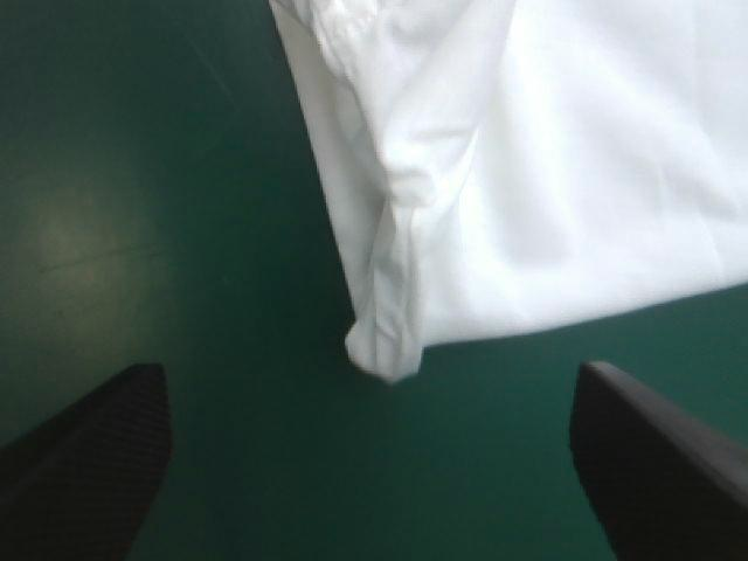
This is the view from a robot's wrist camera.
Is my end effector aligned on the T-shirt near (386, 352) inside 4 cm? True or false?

True.

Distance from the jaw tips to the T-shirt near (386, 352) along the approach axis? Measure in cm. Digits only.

4.9

